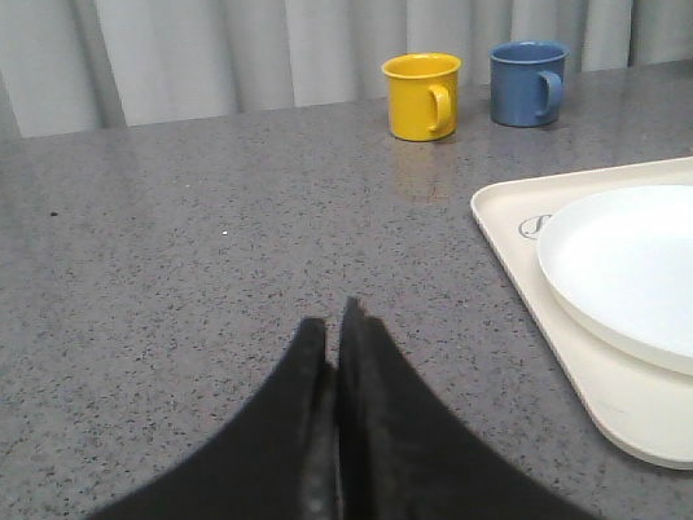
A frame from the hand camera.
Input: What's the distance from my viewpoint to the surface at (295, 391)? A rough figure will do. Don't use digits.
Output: Nine centimetres
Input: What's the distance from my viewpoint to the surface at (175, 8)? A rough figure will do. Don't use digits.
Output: Sixty-seven centimetres
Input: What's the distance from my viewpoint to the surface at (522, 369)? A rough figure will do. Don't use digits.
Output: Thirty-four centimetres
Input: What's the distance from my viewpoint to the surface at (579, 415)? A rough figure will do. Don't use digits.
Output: Thirty-one centimetres
